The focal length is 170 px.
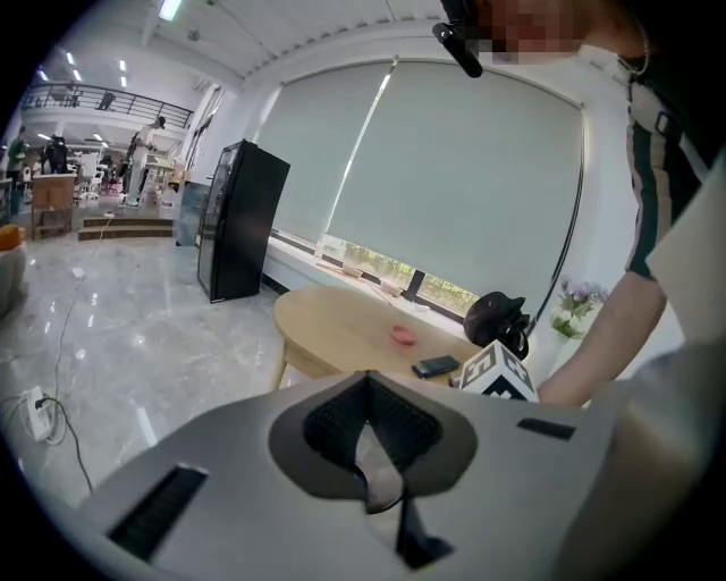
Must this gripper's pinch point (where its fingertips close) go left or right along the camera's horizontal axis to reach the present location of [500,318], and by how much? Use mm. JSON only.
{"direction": "right", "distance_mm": 738}

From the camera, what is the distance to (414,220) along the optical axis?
1143 mm

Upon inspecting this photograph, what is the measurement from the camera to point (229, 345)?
2.464 ft

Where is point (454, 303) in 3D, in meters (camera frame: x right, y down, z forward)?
(0.702, 0.124, 1.214)

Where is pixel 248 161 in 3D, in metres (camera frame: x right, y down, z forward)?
(-0.700, -0.777, 0.799)

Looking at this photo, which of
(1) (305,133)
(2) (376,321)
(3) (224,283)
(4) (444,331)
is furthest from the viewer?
(1) (305,133)

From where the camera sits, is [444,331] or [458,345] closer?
[458,345]

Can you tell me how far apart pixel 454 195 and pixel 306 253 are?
134.1cm

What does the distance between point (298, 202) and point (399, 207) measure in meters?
1.01

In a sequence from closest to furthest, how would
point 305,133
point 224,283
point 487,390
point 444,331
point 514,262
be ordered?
1. point 487,390
2. point 444,331
3. point 514,262
4. point 224,283
5. point 305,133

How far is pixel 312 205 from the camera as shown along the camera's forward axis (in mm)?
1477

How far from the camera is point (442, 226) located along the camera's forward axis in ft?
3.52

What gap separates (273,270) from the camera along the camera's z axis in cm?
148.3

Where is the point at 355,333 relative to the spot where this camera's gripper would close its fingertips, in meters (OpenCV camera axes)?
(-0.028, 0.080, 0.377)

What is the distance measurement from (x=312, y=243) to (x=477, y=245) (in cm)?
134.1

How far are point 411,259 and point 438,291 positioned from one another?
1.100ft

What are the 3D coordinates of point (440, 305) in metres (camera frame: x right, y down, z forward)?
(0.586, 0.139, 1.213)

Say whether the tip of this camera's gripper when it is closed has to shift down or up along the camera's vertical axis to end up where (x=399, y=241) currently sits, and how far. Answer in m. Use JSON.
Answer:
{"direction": "up", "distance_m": 0.391}

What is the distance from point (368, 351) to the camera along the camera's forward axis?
42.3cm

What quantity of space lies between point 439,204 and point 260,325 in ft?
4.77

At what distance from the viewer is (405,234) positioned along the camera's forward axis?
118.2cm

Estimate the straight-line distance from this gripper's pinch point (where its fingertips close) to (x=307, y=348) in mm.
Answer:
289

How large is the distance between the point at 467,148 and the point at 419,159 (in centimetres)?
37.3

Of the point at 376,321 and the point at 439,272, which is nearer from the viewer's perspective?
the point at 376,321

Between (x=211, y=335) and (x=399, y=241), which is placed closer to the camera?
(x=211, y=335)

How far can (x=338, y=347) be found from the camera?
0.40m

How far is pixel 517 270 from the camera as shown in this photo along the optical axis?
0.92m
